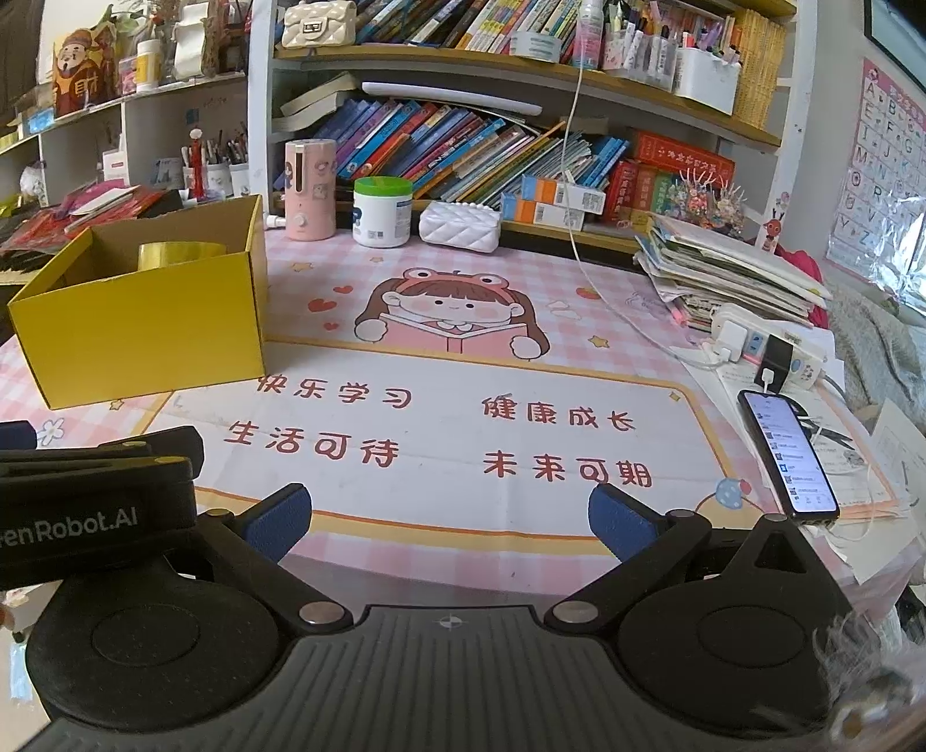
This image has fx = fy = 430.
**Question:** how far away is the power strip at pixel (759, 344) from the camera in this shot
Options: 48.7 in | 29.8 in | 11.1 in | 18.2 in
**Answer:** 18.2 in

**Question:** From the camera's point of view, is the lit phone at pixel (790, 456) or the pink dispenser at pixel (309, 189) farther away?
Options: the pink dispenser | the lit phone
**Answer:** the pink dispenser

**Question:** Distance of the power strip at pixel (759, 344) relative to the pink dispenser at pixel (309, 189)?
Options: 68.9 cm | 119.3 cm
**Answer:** 68.9 cm

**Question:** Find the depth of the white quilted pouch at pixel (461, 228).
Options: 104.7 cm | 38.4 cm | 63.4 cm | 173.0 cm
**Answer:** 63.4 cm

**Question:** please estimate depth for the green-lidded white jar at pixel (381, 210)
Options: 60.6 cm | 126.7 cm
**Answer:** 60.6 cm

